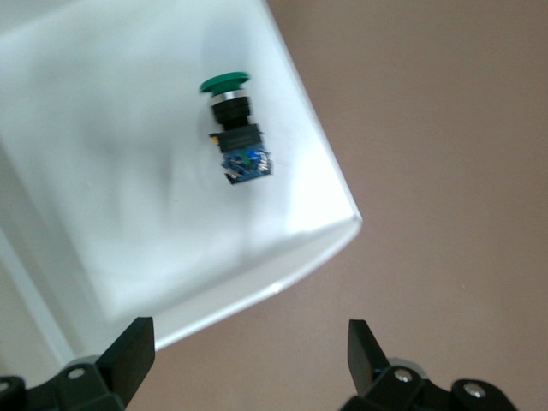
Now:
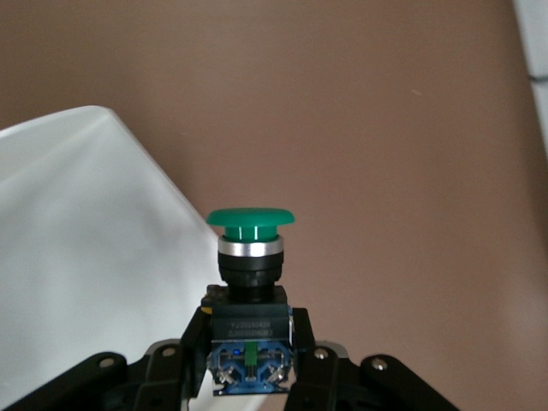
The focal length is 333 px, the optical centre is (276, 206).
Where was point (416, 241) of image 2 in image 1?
[518, 184]
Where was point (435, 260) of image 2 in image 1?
[532, 211]
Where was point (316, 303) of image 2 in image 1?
[383, 214]
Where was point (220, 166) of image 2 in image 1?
[325, 38]
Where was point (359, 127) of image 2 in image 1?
[501, 29]
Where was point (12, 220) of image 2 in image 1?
[113, 36]
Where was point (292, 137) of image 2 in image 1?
[415, 23]
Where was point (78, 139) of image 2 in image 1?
out of view
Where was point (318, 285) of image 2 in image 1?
[391, 196]
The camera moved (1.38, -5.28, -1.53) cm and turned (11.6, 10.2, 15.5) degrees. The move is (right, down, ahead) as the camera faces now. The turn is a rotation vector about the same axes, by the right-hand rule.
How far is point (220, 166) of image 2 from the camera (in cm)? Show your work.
In image 1: (325, 38)
Lens distortion: small
Corrected for the turn = (325, 38) rotated by (-11.6, -10.2, -15.5) degrees = (230, 116)
Parallax in y = 116 − 166 = -50 px
Pixels from centre = 116 − 206 = -90 px
Depth = (focal length × move down − pixels from centre × move ahead) / parallax = (333 × (-5.28) − (-90) × (-1.53)) / (-50) = (-1758.24 − 137.7) / (-50) = -1895.94 / (-50) = 37.9 cm
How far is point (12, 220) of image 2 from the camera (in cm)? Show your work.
In image 1: (113, 36)
Lens distortion: small
Corrected for the turn = (113, 36) rotated by (-11.6, -10.2, -15.5) degrees = (13, 157)
Parallax in y = 157 − 220 = -63 px
Pixels from centre = 157 − 206 = -49 px
Depth = (focal length × move down − pixels from centre × move ahead) / parallax = (333 × (-5.28) − (-49) × (-1.53)) / (-63) = (-1758.24 − 74.97) / (-63) = -1833.21 / (-63) = 29.1 cm
